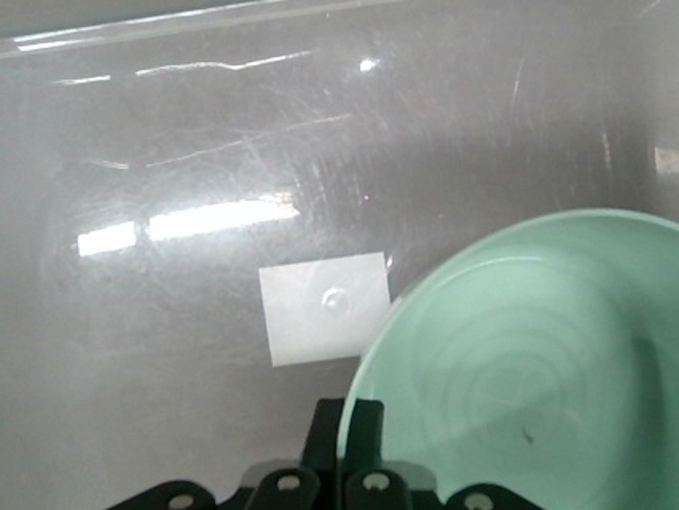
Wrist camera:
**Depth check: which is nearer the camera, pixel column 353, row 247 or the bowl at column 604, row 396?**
The bowl at column 604, row 396.

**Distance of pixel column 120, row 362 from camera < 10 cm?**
No.

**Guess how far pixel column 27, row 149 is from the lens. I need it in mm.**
226 mm.

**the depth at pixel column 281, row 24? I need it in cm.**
21 cm.

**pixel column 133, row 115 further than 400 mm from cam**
No.

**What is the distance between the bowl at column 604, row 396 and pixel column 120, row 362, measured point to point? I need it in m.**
0.17 m.

